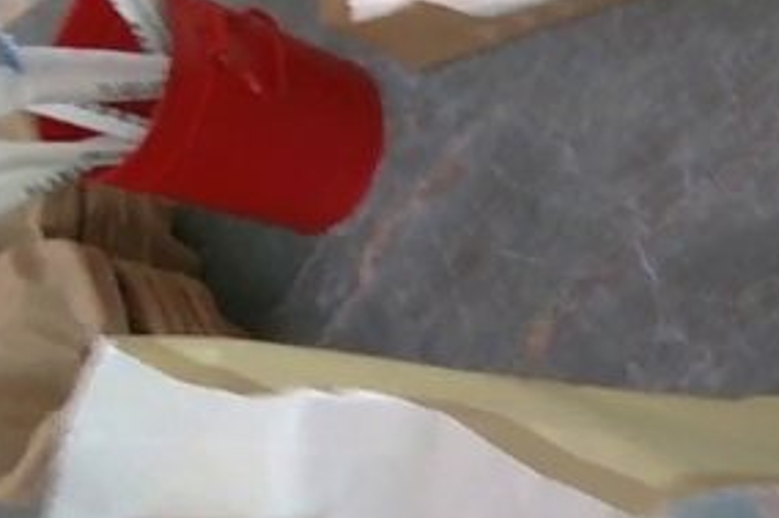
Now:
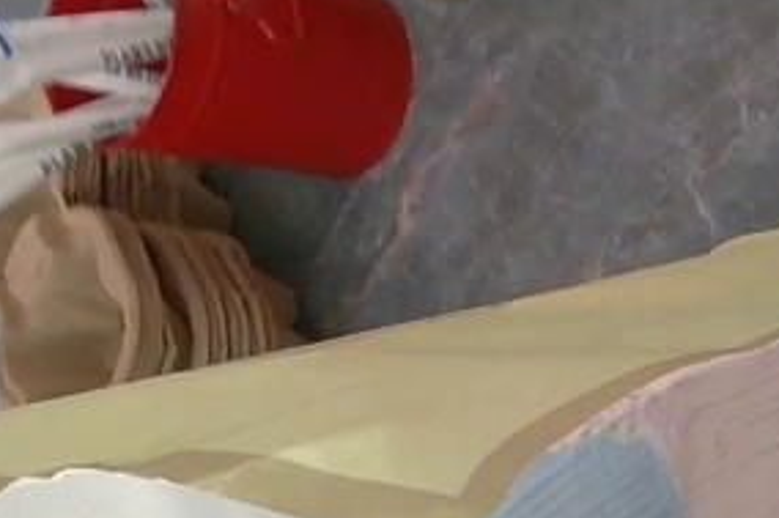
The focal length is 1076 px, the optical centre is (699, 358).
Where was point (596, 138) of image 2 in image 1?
[552, 199]
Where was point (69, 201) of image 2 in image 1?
[47, 234]
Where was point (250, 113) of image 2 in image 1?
[230, 159]
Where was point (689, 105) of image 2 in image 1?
[639, 170]
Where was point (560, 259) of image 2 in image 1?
[512, 309]
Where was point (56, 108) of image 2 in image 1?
[47, 138]
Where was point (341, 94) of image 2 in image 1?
[316, 150]
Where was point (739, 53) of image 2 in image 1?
[686, 125]
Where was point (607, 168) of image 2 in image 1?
[560, 226]
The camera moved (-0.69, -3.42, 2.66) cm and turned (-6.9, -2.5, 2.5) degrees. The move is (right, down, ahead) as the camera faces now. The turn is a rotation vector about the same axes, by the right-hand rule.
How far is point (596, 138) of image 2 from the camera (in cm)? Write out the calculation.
Match in image 1: (552, 199)
Lens distortion: small
With the camera's turn undone = (552, 199) rotated by (6.9, 2.5, -2.5) degrees = (587, 70)
Shift in y = 70 - 138 = -68 px
Pixels from centre = 70 - 358 = -288 px
Depth = (focal length * move down - pixels from centre * move ahead) / shift = (1076 * (-3.42) - (-288) * 2.66) / (-68) = (-3679.92 - (-766.08)) / (-68) = -2913.84 / (-68) = 42.9 cm
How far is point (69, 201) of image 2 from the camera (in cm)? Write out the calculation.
Match in image 1: (47, 234)
Lens distortion: too large to triangulate
Depth by eye: about 46.4 cm
